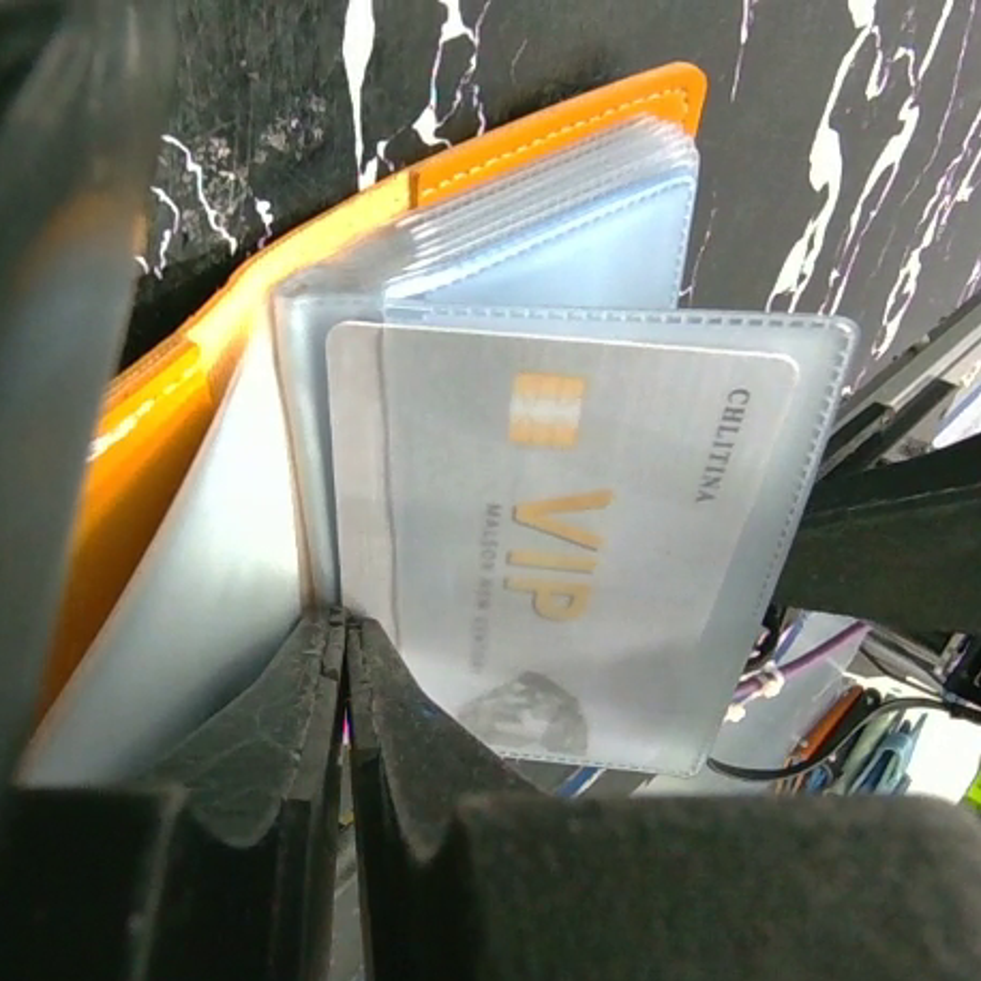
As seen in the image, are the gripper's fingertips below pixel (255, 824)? no
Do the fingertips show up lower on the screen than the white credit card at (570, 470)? yes
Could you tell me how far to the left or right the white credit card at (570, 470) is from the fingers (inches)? right 1.2
